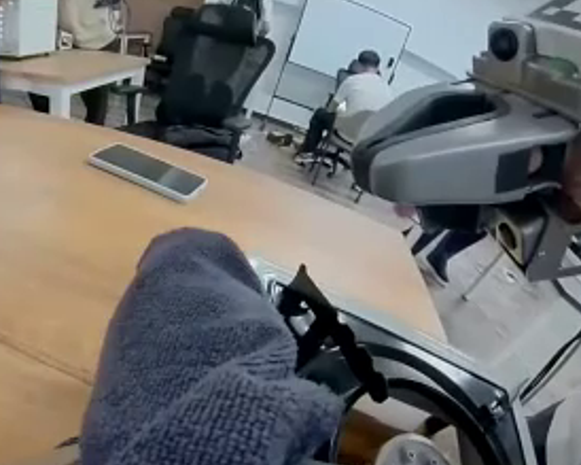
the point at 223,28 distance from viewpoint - 142.2 cm.
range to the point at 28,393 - 13.3 cm.
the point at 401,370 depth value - 19.6 cm.
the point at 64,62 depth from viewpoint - 97.3 cm.
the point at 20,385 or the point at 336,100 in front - The point at 20,385.
